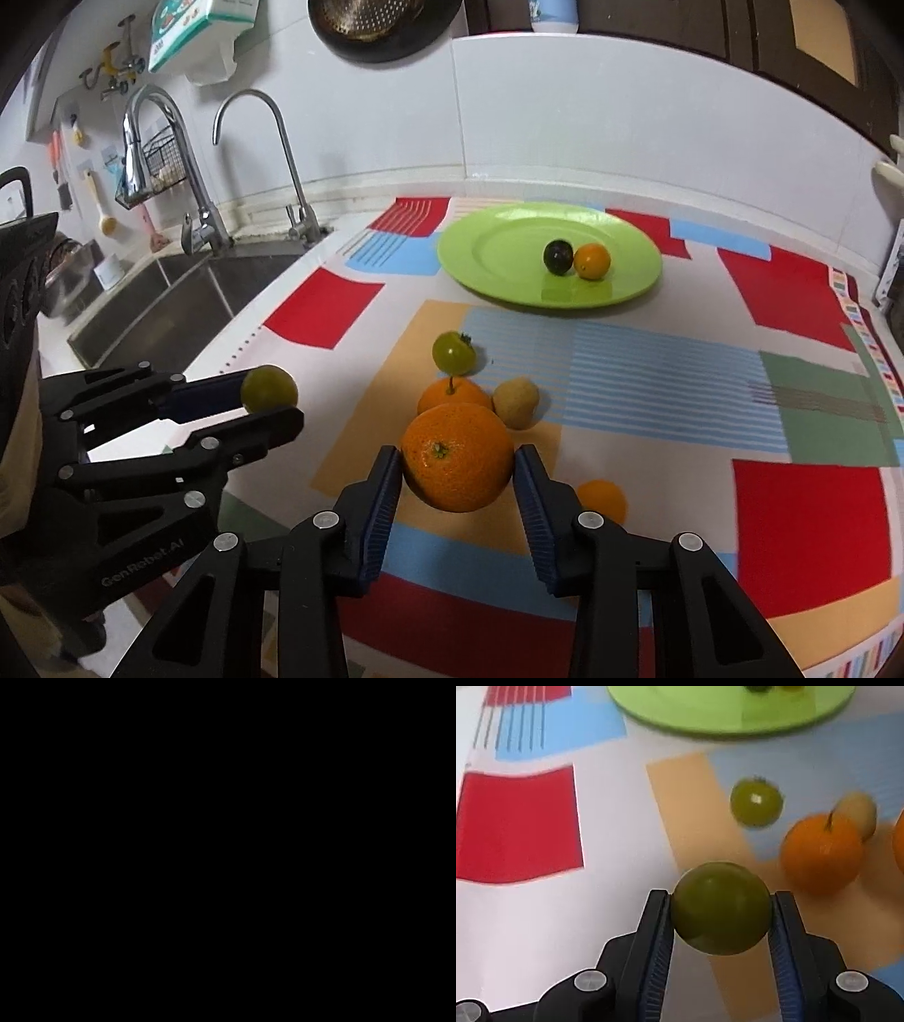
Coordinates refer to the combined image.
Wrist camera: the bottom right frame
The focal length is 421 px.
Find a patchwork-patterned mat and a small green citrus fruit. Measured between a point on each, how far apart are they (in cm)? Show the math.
Patchwork-patterned mat: pixel (520, 825), depth ≈ 24.0 cm
Small green citrus fruit: pixel (722, 907), depth ≈ 10.5 cm
Offset in the image plane ≈ 12.5 cm
Depth offset = 24.0 − 10.5 = 13.5 cm
Distance = √(offset in the image plane² + depth offset²) = √(12.5² + 13.5²) = 18.4 cm
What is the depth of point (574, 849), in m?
0.229
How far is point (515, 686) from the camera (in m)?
0.362
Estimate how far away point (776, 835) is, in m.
0.234
